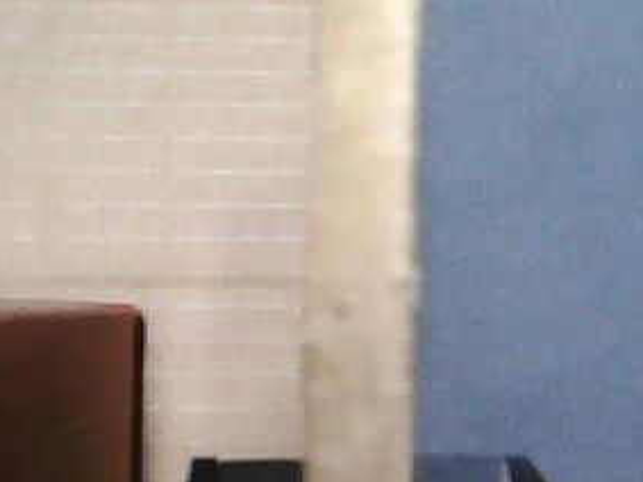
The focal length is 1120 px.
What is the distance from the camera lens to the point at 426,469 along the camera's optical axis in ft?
0.33

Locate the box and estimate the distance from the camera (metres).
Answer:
[21,44], 0.277 metres

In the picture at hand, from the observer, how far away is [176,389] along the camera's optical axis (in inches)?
10.58

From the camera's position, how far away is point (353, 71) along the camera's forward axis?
0.275ft

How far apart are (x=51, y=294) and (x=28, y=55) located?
0.194 feet

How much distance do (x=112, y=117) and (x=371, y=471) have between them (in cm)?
20.4

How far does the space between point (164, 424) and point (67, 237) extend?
0.05 meters

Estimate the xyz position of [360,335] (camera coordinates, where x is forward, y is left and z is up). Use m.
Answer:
(0.081, -0.003, -0.007)

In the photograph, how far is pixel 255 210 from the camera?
276mm

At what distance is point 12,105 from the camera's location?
275 millimetres

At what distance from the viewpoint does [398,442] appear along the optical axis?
0.08 meters

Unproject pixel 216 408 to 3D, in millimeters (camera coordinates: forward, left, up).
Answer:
(270, 25, -40)

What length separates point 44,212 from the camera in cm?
27.4

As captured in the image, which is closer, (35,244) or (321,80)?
(321,80)

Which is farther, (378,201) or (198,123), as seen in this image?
(198,123)

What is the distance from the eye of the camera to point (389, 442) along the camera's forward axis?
0.269ft

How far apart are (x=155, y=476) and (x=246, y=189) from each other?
72 millimetres

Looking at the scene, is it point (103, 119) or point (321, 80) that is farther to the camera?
point (103, 119)
